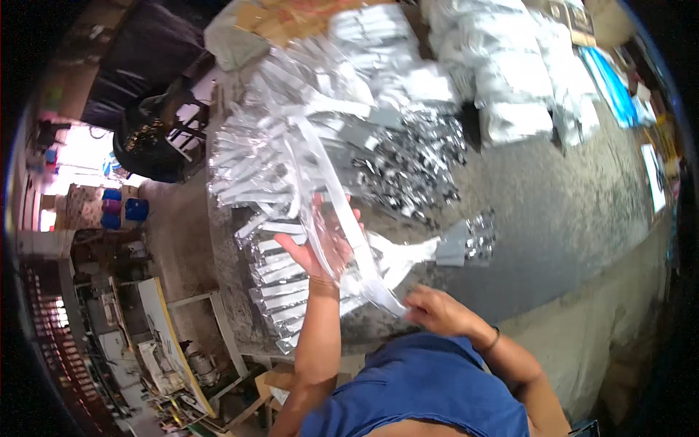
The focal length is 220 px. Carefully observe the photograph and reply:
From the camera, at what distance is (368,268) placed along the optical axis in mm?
368

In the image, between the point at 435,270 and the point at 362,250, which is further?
the point at 435,270

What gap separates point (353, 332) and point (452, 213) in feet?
1.377

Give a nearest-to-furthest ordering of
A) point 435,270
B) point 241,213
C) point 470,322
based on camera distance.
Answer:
1. point 470,322
2. point 435,270
3. point 241,213

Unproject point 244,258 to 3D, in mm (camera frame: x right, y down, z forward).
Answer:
(-357, 120, 677)

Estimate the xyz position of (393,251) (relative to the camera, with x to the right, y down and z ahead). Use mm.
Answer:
(98, 68, 522)

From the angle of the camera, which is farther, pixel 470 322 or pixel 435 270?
pixel 435 270

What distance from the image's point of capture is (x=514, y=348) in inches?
9.96

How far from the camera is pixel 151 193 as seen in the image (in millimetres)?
2034

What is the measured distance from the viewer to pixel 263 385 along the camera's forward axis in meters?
1.190

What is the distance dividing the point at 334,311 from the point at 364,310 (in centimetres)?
19.1

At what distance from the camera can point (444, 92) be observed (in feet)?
1.560

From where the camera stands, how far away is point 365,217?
59.9 centimetres

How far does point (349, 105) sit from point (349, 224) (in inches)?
10.73

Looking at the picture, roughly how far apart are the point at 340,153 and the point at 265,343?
641 mm

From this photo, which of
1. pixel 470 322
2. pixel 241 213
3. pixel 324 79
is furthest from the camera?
pixel 241 213

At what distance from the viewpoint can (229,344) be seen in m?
1.332

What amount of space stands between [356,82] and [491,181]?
16.64 inches

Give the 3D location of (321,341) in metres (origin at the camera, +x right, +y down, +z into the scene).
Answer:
(-0.057, 0.222, 0.373)

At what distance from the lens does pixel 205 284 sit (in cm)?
192.8

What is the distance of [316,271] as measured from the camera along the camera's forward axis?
1.340ft

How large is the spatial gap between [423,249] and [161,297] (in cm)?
145.3
